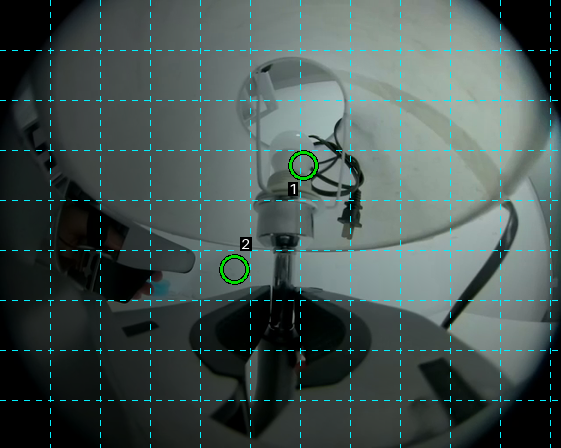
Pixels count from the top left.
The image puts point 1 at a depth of ten centimetres.
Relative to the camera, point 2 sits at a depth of forty-five centimetres.
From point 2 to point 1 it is forty-five centimetres.
